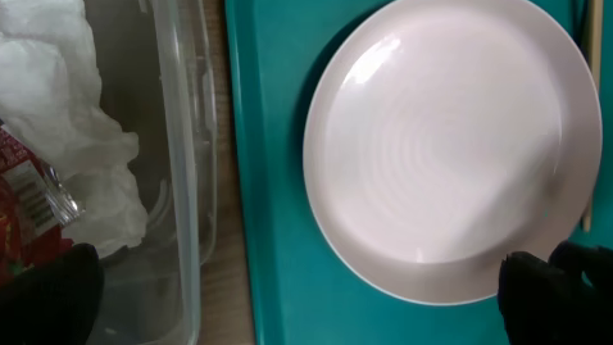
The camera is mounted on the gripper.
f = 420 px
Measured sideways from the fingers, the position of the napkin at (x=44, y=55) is 115 mm left.
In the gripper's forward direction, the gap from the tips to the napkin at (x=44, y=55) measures 108 mm.
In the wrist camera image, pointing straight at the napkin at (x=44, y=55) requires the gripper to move up.
